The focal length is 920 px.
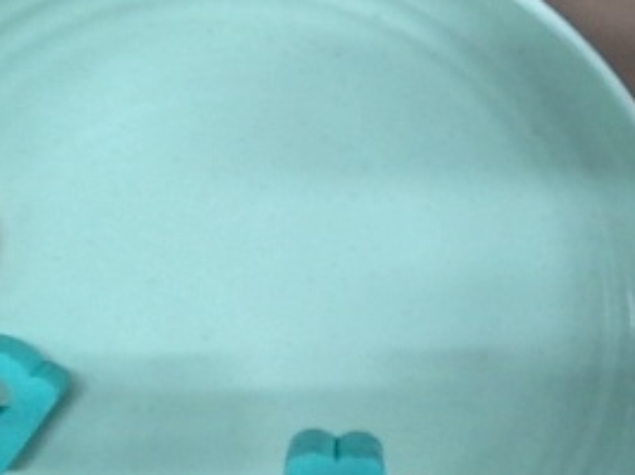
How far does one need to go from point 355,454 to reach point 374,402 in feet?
0.21

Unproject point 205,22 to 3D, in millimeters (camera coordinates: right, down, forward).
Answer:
(-22, -43, 187)

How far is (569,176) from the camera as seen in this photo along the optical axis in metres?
0.19

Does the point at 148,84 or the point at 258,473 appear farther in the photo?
the point at 258,473

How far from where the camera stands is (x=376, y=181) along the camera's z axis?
0.20 m

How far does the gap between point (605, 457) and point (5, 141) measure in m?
0.15

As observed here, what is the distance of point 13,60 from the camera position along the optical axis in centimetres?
18.9

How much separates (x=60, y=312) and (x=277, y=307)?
47 millimetres

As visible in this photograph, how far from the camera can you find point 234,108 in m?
0.19

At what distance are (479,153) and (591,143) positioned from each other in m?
0.02

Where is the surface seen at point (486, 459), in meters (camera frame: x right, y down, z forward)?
(0.040, 0.053, 0.218)

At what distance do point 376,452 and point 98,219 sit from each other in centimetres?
8.4

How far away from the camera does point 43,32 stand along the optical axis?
0.18 metres

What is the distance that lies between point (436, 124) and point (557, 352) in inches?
2.37

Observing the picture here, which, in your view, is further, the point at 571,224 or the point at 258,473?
the point at 258,473

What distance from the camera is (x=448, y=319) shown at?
208 mm

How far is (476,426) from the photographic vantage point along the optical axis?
0.22m

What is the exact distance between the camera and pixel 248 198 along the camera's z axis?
20.0 cm

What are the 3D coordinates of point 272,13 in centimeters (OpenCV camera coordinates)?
(-0.9, -4.5, 18.6)

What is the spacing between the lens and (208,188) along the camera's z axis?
199mm

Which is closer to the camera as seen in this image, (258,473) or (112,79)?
(112,79)
